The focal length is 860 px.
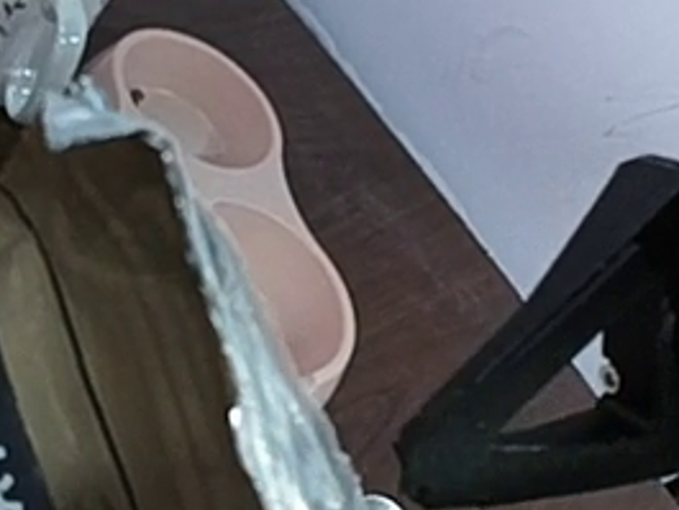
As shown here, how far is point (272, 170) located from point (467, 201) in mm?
352

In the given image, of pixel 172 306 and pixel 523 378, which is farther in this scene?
pixel 523 378

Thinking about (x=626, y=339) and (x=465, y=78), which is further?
(x=465, y=78)

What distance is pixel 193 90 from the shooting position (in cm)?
63.1

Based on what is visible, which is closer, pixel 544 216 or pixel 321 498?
pixel 321 498

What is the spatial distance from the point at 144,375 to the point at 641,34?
752 mm

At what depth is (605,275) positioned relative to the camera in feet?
0.47

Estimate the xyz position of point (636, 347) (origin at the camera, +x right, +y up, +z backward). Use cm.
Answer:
(5.8, -1.9, -16.3)

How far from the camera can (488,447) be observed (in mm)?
140

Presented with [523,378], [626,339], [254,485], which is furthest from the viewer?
[626,339]

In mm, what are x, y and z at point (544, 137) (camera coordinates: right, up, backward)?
(202, 115, -827)

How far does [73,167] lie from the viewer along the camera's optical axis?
9.6 centimetres

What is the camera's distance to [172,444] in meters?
0.09

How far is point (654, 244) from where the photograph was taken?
148mm

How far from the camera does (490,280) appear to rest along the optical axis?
2.588 feet

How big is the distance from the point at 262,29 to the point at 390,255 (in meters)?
0.26

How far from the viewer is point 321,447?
0.09 metres

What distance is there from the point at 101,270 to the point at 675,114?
748mm

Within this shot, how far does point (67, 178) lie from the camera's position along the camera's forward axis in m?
0.10

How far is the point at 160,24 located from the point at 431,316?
0.33 m

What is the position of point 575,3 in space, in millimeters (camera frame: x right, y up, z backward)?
(226, 236, -776)

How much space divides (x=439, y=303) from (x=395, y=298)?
5.1cm

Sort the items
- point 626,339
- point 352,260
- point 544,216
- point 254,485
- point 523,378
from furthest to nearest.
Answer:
point 544,216 → point 352,260 → point 626,339 → point 523,378 → point 254,485
